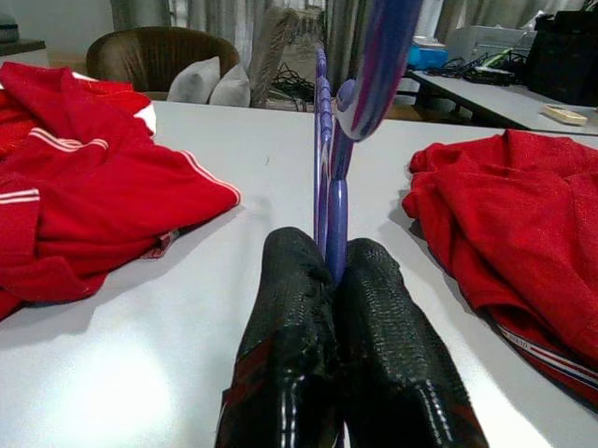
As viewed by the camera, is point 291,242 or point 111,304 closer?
point 291,242

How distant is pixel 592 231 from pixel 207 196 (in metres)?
0.304

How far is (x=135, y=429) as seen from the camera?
18.0 centimetres

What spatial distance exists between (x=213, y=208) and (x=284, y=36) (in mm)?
1111

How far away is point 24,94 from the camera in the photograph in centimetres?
47.1

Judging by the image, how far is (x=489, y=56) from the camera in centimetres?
137.4

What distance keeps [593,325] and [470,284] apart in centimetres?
7.9

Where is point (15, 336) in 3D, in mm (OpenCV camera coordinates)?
(-161, 66, 219)

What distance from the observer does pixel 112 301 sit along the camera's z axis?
0.817ft

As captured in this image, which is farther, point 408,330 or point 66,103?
point 66,103

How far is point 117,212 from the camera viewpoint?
0.876ft

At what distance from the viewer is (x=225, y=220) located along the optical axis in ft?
1.161

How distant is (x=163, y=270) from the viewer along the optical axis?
0.927 ft

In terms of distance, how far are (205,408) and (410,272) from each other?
189mm

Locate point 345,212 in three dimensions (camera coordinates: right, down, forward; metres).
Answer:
(0.012, -0.002, 0.090)

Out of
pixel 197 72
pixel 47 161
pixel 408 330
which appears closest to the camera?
pixel 408 330

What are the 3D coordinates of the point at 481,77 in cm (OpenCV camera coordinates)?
(62.5, -48.7, 126.6)

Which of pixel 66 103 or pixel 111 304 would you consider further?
pixel 66 103

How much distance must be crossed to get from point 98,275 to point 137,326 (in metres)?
0.056

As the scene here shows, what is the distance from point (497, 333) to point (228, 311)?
7.16 inches

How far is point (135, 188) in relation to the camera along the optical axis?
12.01 inches

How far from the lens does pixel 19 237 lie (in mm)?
216

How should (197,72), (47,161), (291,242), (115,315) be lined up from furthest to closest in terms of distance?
1. (197,72)
2. (47,161)
3. (115,315)
4. (291,242)
